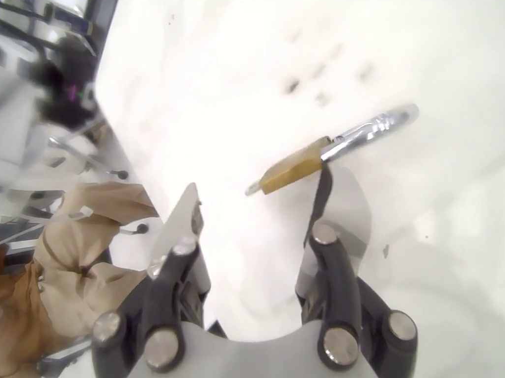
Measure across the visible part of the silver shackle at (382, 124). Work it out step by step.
Real span ≈ 5.6 cm
Opposite edges: (321, 155), (417, 107)
Span in the image = √((417 - 321)² + (155 - 107)²) = 107 px
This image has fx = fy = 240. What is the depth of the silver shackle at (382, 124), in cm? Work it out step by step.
Depth = focal length · real span / span in the image = 240 · 5.6 / 107 = 12.6 cm
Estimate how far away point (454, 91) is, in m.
0.11
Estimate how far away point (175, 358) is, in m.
0.06
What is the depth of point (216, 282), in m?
0.22
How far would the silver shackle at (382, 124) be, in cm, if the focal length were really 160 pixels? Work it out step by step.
Depth = focal length · real span / span in the image = 160 · 5.6 / 107 = 8.4 cm
